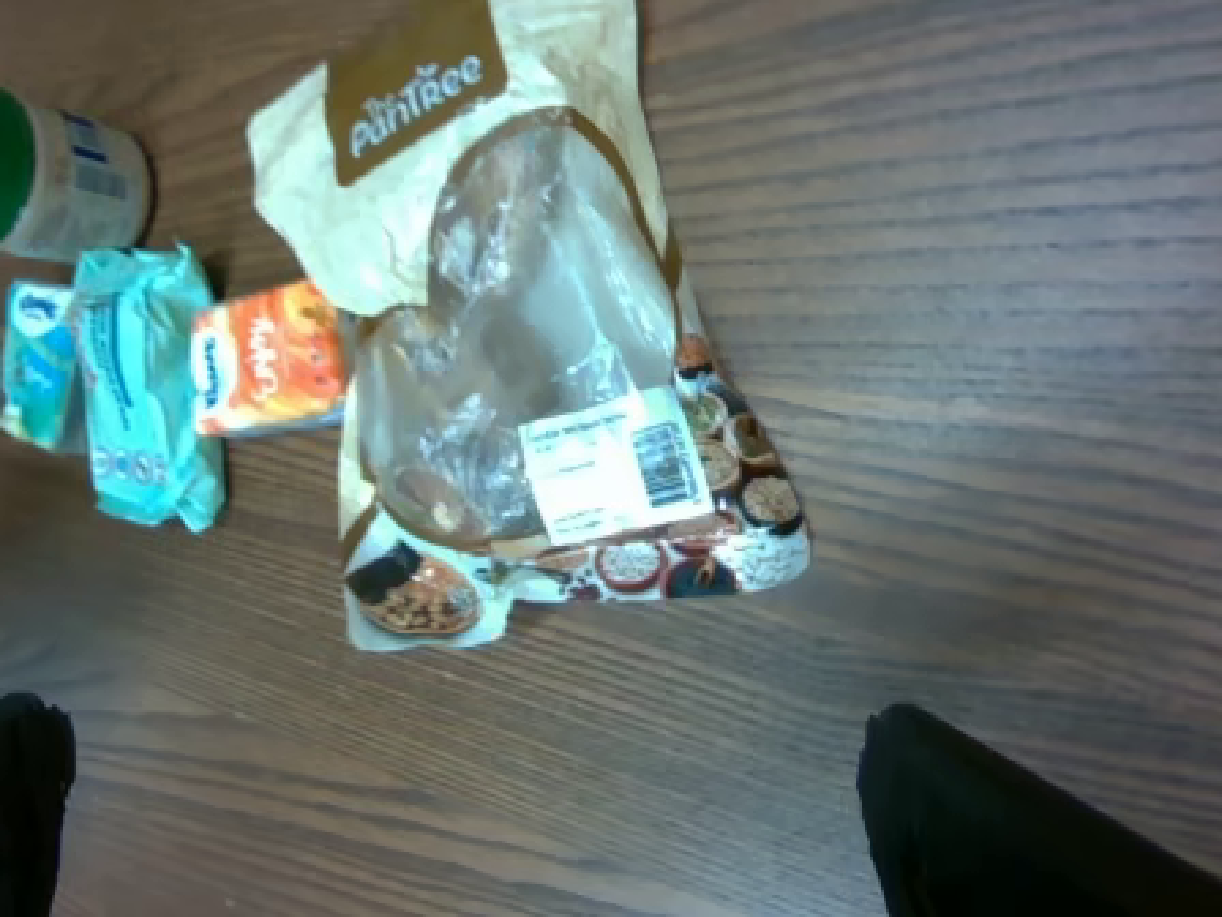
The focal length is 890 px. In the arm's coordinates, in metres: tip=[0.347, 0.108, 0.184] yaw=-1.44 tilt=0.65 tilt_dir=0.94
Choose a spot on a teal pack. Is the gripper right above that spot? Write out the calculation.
Teal pack: pixel (143, 290)
Spot straight below the gripper: (791, 546)
Gap right in the picture ≈ -0.251 m
Gap up in the picture ≈ 0.087 m
Picture right, in the arm's axes = (cos(yaw), sin(yaw)) = (cos(-1.44), sin(-1.44)) = (0.130, -0.991)
Picture up, in the arm's axes = (-sin(yaw), cos(yaw)) = (0.991, 0.130)
Move = gap right · picture right + gap up · picture up = -0.251 · (0.130, -0.991) + 0.087 · (0.991, 0.130) = (0.054, 0.260) m
New position = tip + move = (0.347, 0.108) + (0.054, 0.260) = (0.401, 0.368) m
Length of the move = √(0.054² + 0.260²) = 0.266 m
Lined up (within 0.02 m)? 0.266 ≥ 0.02, so no
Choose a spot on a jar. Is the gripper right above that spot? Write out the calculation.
Jar: pixel (20, 181)
Spot straight below the gripper: (791, 546)
Gap right in the picture ≈ -0.283 m
Gap up in the picture ≈ 0.129 m
Picture right, in the arm's axes = (cos(yaw), sin(yaw)) = (cos(-1.44), sin(-1.44)) = (0.130, -0.991)
Picture up, in the arm's axes = (-sin(yaw), cos(yaw)) = (0.991, 0.130)
Move = gap right · picture right + gap up · picture up = -0.283 · (0.130, -0.991) + 0.129 · (0.991, 0.130) = (0.091, 0.297) m
New position = tip + move = (0.347, 0.108) + (0.091, 0.297) = (0.438, 0.405) m
Length of the move = √(0.091² + 0.297²) = 0.311 m
Lined up (within 0.02 m)? 0.311 ≥ 0.02, so no
